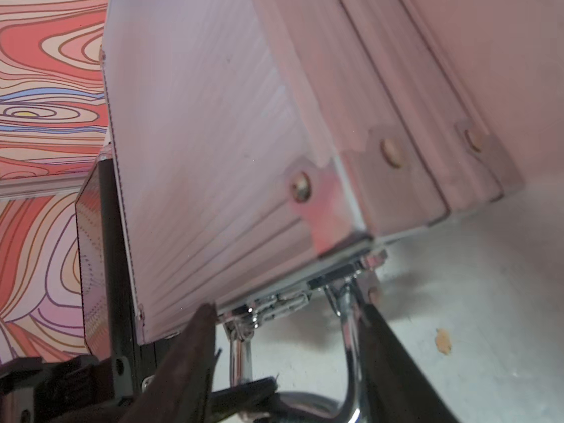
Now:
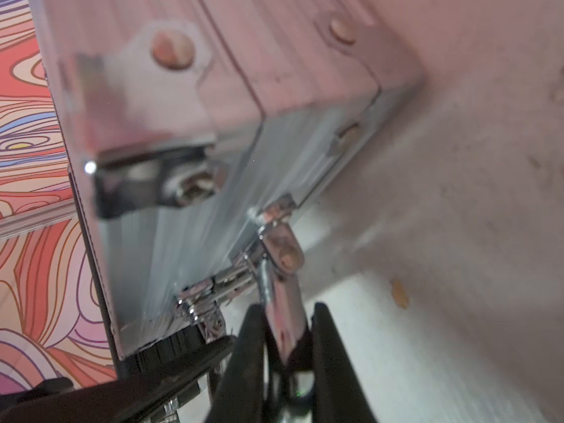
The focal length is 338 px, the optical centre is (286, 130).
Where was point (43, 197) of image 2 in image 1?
[31, 168]
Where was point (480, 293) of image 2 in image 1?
[521, 354]
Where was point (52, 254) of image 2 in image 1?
[29, 227]
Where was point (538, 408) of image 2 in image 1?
out of view
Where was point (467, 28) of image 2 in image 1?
[550, 159]
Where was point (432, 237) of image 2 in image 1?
[485, 302]
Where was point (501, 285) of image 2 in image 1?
[541, 352]
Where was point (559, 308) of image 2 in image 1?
out of view
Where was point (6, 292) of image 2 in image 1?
out of view
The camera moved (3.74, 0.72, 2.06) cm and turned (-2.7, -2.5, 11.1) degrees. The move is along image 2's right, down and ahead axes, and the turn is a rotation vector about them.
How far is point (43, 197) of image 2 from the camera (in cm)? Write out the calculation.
Match in image 1: (31, 168)
Lens distortion: small
With the camera's turn undone = (31, 168) rotated by (2.7, 2.5, -11.1) degrees = (65, 196)
Disparity in x = 65 - 43 = 22 px
Pixels from centre = 65 - 286 = -221 px
Depth = (focal length * move right - pixels from centre * move ahead) / disparity = (338 * 3.74 - (-221) * 2.06) / 22 = (1264.12 - (-455.26)) / 22 = 1719.38 / 22 = 78.2 cm
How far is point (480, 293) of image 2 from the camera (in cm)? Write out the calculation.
Match in image 1: (521, 354)
Lens distortion: small, but non-square pixels can throw off triangulation
Depth by eye ≈ 7.2 cm
